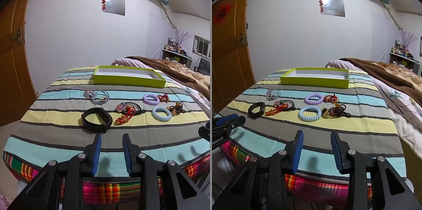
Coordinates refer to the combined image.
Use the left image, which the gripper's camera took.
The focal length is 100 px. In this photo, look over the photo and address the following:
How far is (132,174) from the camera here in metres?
0.062

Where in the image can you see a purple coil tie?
(151, 98)

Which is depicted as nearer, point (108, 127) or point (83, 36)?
point (108, 127)

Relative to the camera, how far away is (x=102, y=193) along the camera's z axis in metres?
0.092

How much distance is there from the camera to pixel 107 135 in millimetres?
175

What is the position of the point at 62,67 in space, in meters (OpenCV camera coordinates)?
(-0.582, -0.513, 1.186)

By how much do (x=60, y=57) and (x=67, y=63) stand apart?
0.139 m

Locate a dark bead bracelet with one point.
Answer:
[176,108]

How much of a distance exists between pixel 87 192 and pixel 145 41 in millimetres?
2181

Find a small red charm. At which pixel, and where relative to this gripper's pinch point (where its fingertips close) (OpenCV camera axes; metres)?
(163, 97), offset (0.180, -0.068, 0.150)

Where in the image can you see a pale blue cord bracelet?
(99,96)

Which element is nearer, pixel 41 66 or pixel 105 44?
pixel 41 66

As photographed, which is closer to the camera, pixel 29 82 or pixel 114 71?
pixel 114 71

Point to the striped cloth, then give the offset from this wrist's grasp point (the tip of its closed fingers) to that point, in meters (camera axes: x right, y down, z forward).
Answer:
(64, 145), offset (-0.080, 0.027, 0.025)

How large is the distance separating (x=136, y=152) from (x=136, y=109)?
0.165 metres

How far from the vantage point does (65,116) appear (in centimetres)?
21.5

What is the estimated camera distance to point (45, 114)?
21.9 cm

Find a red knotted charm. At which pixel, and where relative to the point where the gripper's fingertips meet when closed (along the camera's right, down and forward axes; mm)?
(125, 117), offset (38, -16, 85)

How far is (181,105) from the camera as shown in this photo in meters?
0.223

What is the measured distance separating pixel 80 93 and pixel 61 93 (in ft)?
0.220

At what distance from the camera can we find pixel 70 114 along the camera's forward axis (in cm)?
22.2

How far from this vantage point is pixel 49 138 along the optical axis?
0.163m

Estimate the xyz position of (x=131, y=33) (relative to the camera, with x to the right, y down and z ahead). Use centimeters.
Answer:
(43.7, -124.9, 135.5)
